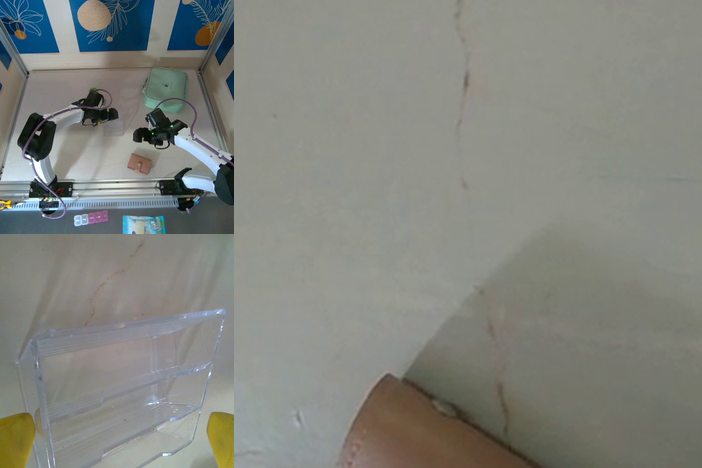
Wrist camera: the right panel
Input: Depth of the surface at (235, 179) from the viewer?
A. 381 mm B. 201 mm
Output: B.
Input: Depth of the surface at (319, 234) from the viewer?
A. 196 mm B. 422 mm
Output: A.
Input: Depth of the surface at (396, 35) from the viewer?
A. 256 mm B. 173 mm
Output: B.
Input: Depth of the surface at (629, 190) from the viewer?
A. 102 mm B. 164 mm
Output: B.
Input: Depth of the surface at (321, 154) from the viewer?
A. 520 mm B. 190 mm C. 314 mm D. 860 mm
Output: B.
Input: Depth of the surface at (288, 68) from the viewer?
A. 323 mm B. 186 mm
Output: B.
